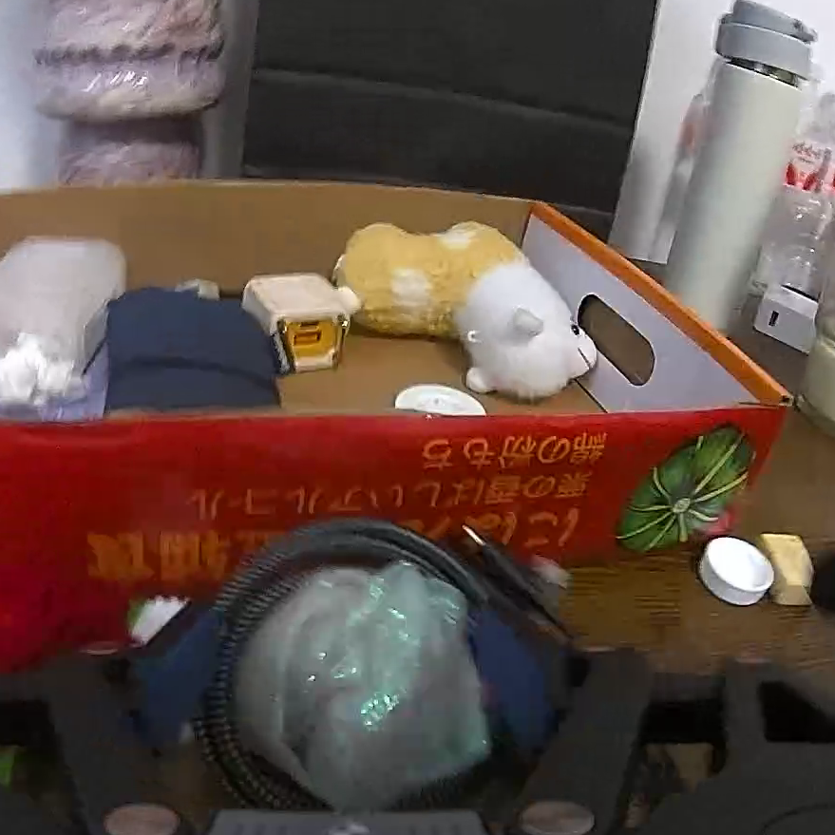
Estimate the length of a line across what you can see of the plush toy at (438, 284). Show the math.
True size ≈ 13.7 cm
Edge pixels: (353, 234), (588, 371)
Apparent size = √((588 - 353)² + (371 - 234)²) = 272 px
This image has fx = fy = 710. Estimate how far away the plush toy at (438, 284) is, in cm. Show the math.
Depth = focal length · true size / apparent size = 710 · 13.7 / 272 = 35.8 cm
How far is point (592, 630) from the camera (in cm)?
22.1
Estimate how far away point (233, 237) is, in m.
0.369
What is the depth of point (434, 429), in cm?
18.6
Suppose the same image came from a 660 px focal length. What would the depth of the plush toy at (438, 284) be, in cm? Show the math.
Depth = focal length · true size / apparent size = 660 · 13.7 / 272 = 33.2 cm
